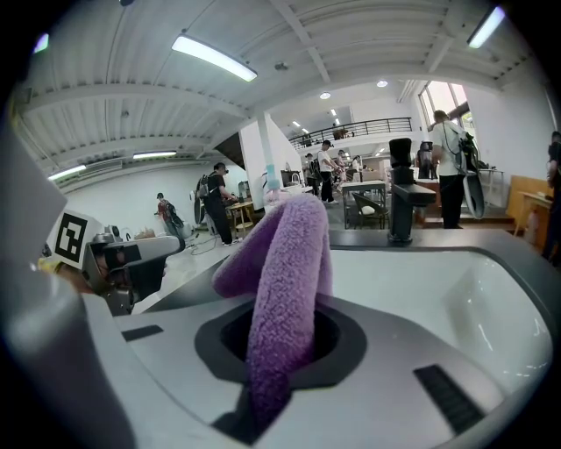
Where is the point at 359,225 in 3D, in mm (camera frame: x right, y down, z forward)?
(1374, 17, 2202)

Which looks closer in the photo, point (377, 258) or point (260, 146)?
point (377, 258)

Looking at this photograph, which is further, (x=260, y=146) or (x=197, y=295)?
(x=260, y=146)

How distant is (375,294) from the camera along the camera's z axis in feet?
0.510

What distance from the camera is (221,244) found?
273.0cm

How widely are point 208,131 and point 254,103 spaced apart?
160.5cm

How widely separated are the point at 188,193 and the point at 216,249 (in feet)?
10.450

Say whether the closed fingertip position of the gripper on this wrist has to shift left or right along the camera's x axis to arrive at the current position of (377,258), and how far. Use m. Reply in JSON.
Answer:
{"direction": "right", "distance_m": 0.186}

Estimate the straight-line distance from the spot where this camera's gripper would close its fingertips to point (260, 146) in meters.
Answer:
4.182

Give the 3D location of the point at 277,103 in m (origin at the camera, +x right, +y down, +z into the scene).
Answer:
(-0.126, -2.480, 2.131)

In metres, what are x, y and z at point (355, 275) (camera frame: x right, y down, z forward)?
(0.121, 0.086, 0.200)

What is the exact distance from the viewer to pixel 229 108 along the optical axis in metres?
2.117

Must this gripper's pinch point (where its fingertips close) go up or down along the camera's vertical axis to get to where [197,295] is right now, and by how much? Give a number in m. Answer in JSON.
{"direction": "down", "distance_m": 0.071}

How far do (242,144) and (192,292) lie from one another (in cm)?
383.2

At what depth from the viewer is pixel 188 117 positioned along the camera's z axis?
6.719 feet

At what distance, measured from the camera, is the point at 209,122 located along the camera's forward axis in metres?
2.538

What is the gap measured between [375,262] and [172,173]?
223.32 inches

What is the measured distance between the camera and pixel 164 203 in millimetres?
3473

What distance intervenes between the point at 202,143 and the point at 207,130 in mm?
551

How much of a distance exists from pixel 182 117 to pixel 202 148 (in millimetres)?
1883

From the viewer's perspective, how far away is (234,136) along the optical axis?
3461 mm

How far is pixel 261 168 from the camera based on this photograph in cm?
362.3

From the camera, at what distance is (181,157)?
380.8 cm
